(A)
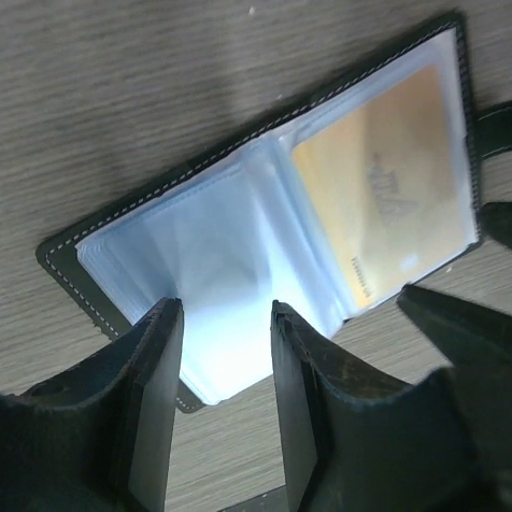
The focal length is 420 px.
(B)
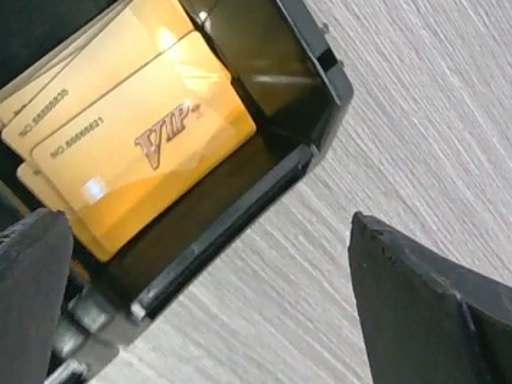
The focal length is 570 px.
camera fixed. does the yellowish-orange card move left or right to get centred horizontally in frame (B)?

Right.

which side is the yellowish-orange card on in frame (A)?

Right.

